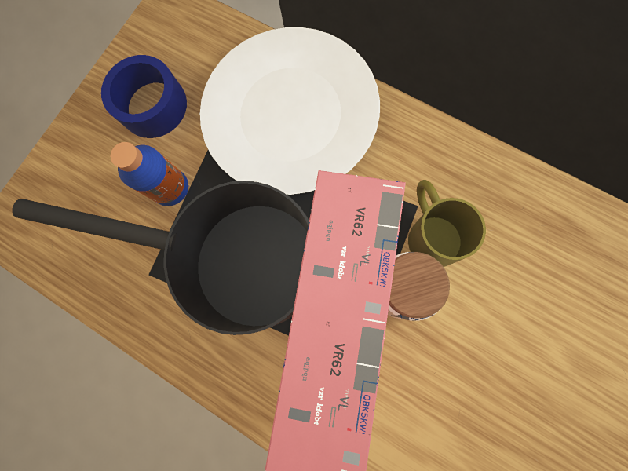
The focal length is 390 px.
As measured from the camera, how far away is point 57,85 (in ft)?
4.309

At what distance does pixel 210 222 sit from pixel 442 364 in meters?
0.344

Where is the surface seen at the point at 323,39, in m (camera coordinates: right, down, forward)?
(0.014, -0.278, 0.555)

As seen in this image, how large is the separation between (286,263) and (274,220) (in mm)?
60

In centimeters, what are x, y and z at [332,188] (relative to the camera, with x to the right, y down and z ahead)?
(1.1, -2.9, 24.1)

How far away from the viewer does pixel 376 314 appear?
22.5 centimetres

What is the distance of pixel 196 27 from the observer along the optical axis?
1.955 feet

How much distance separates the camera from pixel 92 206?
0.553m

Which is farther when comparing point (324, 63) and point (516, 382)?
point (324, 63)

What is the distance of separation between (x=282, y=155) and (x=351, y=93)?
131 mm

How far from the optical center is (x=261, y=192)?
47.0cm

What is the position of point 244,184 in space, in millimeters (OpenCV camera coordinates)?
(-79, -59, 445)

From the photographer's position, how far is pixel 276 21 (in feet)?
4.269

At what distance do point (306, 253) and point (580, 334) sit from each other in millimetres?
425

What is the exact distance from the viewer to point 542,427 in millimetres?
462

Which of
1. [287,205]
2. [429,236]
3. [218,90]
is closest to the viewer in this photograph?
[287,205]

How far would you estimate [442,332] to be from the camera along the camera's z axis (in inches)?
19.27

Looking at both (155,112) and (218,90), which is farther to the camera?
(218,90)

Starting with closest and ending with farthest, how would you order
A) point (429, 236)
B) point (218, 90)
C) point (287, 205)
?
1. point (287, 205)
2. point (429, 236)
3. point (218, 90)

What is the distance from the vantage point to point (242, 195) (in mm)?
482

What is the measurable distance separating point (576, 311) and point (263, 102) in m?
0.494

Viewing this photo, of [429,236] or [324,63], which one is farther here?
[324,63]

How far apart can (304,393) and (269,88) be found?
1.509 feet
